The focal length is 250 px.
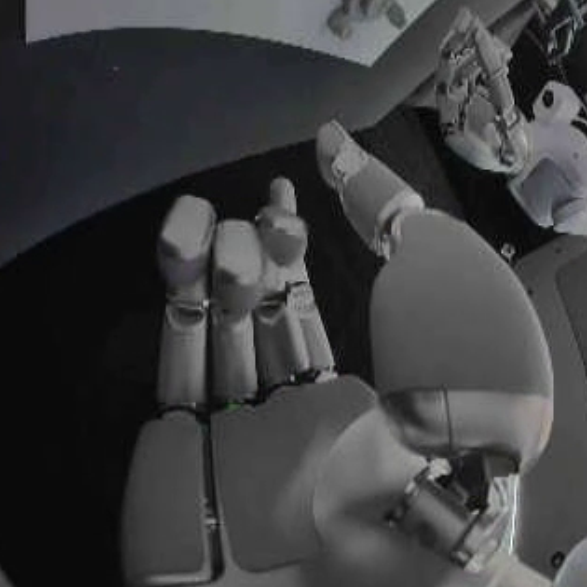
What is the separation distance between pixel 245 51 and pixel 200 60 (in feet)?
0.132

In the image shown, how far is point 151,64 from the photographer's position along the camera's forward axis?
4.91 inches

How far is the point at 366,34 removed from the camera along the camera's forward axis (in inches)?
8.48

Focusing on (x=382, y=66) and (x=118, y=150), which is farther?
(x=382, y=66)

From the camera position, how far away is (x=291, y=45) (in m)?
0.187

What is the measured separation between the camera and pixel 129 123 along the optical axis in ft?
0.516

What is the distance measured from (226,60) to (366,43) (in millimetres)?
189

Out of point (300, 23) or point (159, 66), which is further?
point (300, 23)

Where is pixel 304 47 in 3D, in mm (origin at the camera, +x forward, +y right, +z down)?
(198, 4, -192)

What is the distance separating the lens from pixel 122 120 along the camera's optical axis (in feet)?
0.486

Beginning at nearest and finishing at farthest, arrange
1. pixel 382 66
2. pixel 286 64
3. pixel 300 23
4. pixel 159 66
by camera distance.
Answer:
pixel 159 66
pixel 300 23
pixel 286 64
pixel 382 66

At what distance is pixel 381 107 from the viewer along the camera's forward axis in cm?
56.3

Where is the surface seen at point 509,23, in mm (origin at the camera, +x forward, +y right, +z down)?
(439, 747, -742)

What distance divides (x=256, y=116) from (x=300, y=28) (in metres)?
0.120

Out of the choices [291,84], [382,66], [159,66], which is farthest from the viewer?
[382,66]

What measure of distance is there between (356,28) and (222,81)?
0.497 feet

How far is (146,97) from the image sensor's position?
0.480 ft

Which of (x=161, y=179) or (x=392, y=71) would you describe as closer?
(x=161, y=179)

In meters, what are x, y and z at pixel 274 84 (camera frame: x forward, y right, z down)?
(0.233, -0.026, -0.177)

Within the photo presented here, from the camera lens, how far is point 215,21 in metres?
0.119

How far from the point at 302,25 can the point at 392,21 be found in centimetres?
11.4

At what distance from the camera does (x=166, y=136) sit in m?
0.203

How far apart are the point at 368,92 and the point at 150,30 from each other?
44.0cm
